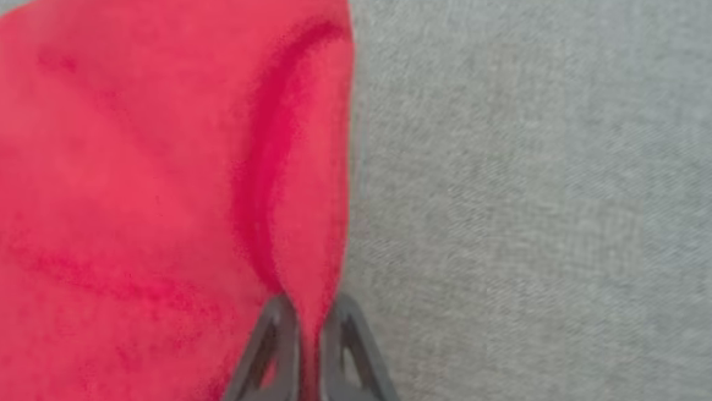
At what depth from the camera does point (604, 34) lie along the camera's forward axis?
175mm

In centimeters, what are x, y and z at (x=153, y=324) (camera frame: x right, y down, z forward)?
(-4.0, 2.5, 11.6)

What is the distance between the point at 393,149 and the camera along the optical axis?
6.16 inches

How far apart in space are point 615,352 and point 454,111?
0.071 m

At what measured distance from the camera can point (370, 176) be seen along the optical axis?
153 millimetres

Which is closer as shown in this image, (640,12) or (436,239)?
(436,239)

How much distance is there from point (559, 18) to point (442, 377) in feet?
0.355

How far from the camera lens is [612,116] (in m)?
0.162

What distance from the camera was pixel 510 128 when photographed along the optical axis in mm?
160

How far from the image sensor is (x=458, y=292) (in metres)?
0.141

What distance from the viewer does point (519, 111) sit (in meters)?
0.162

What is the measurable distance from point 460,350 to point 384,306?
2.0 centimetres

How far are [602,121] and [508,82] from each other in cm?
2.6

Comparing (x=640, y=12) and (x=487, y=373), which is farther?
(x=640, y=12)

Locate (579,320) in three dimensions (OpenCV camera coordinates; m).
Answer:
(0.051, 0.028, 0.138)

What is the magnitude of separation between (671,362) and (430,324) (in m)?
0.054

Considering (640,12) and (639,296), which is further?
(640,12)

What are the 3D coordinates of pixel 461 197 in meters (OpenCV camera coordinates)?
(0.026, -0.001, 0.151)

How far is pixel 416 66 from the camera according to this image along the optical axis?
0.169 metres

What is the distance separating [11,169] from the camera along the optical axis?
127 mm

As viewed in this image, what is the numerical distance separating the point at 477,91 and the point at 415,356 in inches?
2.91
